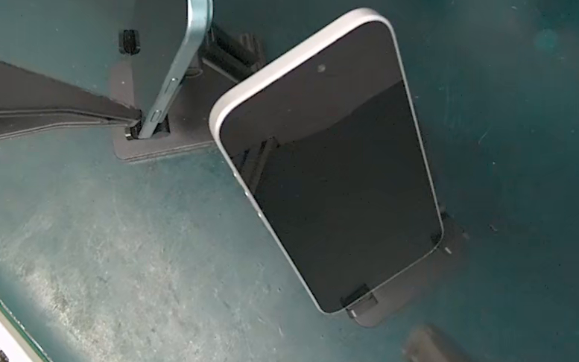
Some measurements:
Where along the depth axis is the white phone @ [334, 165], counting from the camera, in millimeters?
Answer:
Roughly 209 mm.
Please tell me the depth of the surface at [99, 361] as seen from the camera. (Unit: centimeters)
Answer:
Roughly 32.9 cm.
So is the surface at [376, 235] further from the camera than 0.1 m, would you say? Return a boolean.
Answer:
True
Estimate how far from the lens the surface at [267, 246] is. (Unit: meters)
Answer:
Roughly 0.334 m.
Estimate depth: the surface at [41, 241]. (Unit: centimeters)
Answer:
Roughly 34.1 cm.
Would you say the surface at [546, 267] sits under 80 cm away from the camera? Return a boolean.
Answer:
True
